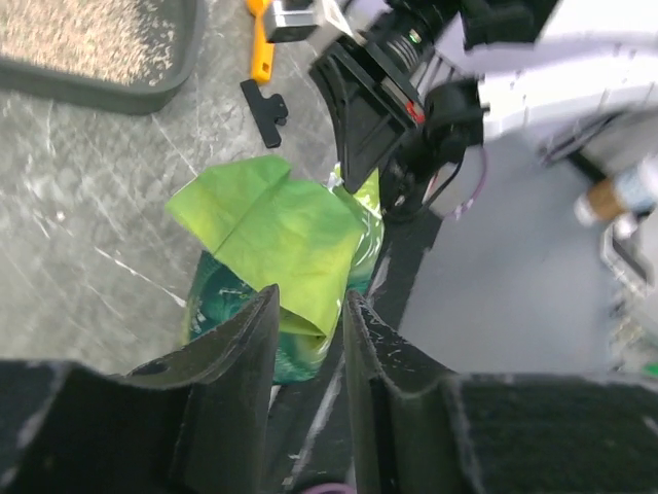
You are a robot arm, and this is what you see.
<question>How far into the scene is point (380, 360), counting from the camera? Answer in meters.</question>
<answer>~0.083 meters</answer>
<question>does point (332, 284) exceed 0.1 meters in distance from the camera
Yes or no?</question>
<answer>yes</answer>
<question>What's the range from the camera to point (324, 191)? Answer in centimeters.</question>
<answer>~30.6 centimeters</answer>
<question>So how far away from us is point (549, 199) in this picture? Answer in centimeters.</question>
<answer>~75.1 centimeters</answer>
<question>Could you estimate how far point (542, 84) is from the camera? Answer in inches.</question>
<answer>~18.0 inches</answer>
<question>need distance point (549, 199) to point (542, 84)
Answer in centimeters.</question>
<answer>~35.2 centimeters</answer>
